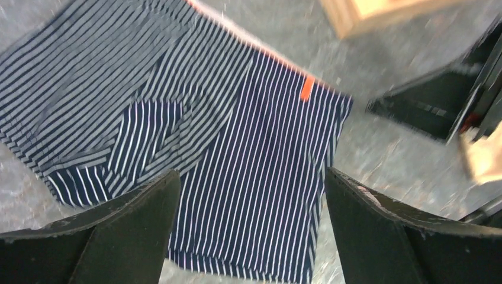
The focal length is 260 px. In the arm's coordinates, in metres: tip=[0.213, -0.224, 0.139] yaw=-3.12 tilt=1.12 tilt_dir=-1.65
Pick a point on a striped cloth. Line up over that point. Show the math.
Striped cloth: pixel (140, 94)
Going straight down, the gripper lands at: (228, 186)
Error right in the picture ≈ -0.095 m
Error up in the picture ≈ 0.095 m
Picture right, in the arm's axes = (cos(yaw), sin(yaw)) = (cos(-3.12), sin(-3.12)) = (-1.000, -0.022)
Picture up, in the arm's axes = (-sin(yaw), cos(yaw)) = (0.022, -1.000)
Move = error right × picture right + error up × picture up = -0.095 × (-1.000, -0.022) + 0.095 × (0.022, -1.000) = (0.097, -0.093) m
Target = tip + move = (0.213, -0.224) + (0.097, -0.093) = (0.310, -0.317) m
Length of the move = √(0.097² + (-0.093)²) = 0.134 m
Lined up before the move (within 0.02 m)? 0.134 ≥ 0.02, so no
